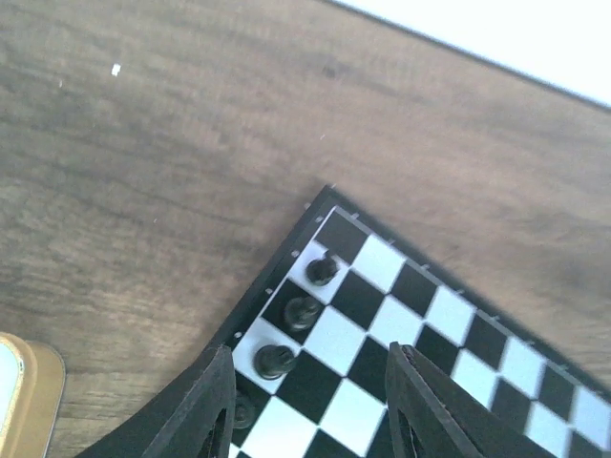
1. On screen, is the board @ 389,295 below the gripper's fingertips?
no
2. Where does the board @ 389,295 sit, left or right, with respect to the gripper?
right
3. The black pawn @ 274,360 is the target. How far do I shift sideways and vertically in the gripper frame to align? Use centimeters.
left by 2.0 centimeters / down by 8.2 centimeters
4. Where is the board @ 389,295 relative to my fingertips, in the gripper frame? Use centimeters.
right by 5.4 centimeters / down by 7.5 centimeters / forward by 14.3 centimeters
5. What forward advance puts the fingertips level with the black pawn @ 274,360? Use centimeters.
8.8 centimeters
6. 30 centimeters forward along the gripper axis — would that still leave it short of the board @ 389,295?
no
